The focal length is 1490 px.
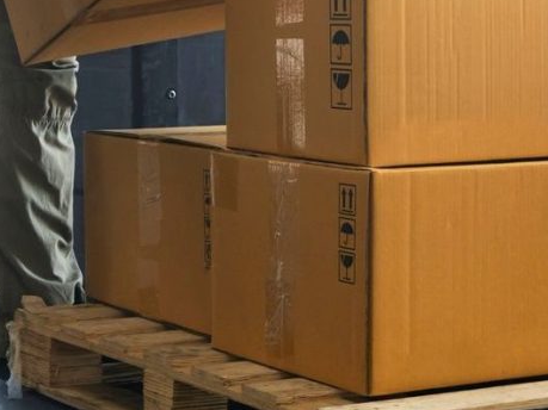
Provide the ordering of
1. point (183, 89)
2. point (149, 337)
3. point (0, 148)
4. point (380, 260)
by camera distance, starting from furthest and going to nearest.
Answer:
point (183, 89) → point (0, 148) → point (149, 337) → point (380, 260)

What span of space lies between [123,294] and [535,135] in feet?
3.20

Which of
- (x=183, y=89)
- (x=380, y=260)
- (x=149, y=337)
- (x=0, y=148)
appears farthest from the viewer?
(x=183, y=89)

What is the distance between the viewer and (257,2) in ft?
7.43

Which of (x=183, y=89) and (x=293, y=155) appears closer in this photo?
(x=293, y=155)

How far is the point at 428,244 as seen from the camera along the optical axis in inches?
81.8

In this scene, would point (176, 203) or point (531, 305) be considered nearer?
point (531, 305)

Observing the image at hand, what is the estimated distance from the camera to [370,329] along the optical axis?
6.72ft

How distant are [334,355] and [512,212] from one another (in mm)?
330

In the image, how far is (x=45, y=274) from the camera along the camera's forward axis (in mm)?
3091

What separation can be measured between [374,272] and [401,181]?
0.13 m

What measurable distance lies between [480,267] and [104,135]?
3.29 feet

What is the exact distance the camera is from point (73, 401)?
8.74ft

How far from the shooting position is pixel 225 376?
2.24 metres

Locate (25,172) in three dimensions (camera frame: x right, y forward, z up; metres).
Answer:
(-0.51, 3.06, 0.07)

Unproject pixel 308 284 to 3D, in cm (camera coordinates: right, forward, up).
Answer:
(5, 217, -12)

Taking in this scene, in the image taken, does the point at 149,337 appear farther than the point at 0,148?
No

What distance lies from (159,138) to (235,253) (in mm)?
458

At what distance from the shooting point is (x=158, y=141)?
2691 millimetres

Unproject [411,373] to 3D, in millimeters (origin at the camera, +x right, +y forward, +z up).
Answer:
(192, 2085, -236)

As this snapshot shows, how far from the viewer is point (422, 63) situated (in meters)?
2.06

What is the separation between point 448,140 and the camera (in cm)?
209

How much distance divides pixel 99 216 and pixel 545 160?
3.44ft
